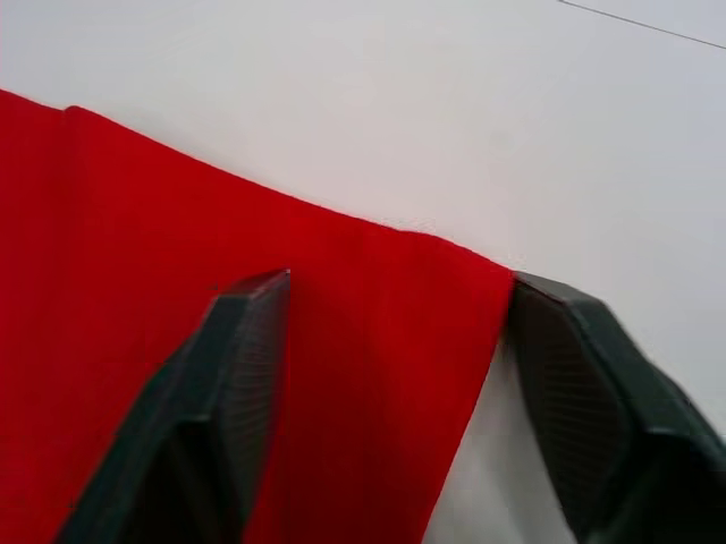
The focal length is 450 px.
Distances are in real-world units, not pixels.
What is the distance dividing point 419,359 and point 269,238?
0.154ft

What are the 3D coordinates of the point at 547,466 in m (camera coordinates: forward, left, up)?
(0.075, -0.032, -0.034)

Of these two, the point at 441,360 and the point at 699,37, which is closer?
the point at 441,360

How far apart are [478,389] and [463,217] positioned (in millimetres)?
38

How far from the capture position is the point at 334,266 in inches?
4.01

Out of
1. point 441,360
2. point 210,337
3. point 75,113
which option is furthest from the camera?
point 75,113

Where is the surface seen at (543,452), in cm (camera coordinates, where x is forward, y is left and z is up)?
(7.7, -3.2, -3.2)

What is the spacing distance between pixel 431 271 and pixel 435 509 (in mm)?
47

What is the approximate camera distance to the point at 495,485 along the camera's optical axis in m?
0.083

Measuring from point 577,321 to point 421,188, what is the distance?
52 mm

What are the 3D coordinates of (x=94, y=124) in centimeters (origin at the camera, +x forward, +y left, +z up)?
(12.2, 7.5, 4.0)

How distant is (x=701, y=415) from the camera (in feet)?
0.197

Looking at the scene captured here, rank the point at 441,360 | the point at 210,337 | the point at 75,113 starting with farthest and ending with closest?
1. the point at 75,113
2. the point at 441,360
3. the point at 210,337

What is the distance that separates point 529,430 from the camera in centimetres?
8.7

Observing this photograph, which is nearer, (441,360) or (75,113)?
(441,360)

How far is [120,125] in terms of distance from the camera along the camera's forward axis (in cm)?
12.2

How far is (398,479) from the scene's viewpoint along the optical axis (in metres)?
0.084

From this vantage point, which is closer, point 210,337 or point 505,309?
point 210,337

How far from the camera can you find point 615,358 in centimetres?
6.3

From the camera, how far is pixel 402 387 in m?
0.088

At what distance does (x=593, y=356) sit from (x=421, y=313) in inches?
1.44

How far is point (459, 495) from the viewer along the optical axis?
83 millimetres

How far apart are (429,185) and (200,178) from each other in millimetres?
60
